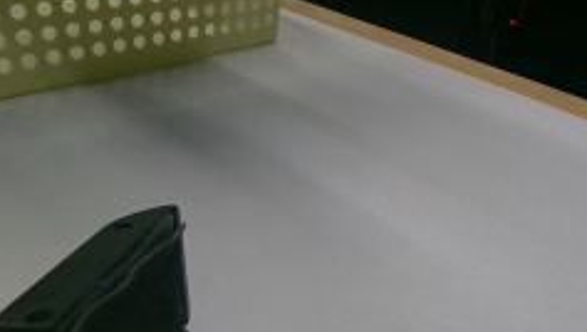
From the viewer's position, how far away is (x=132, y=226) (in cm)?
9.0

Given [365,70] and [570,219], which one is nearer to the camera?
[570,219]

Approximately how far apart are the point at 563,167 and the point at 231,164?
208mm

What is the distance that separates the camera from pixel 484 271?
0.241 m

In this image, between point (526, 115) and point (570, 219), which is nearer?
point (570, 219)

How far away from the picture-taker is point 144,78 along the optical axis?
1.347 ft

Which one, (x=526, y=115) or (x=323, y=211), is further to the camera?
(x=526, y=115)

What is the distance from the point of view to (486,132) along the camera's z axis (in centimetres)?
36.7

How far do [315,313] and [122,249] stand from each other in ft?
0.481

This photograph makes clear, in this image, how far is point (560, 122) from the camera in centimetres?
38.7

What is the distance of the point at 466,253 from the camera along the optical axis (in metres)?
0.251

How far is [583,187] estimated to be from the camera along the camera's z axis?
1.017ft

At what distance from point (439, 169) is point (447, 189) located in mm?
21

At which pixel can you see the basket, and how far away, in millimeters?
[60, 16], 366 millimeters

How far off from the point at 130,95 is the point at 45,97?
0.167 ft

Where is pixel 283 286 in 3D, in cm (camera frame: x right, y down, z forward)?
(-0.4, 5.1, 22.9)

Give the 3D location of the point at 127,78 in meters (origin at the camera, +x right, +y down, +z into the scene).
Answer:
(-0.117, -0.063, 0.408)

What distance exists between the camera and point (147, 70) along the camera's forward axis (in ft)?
1.387
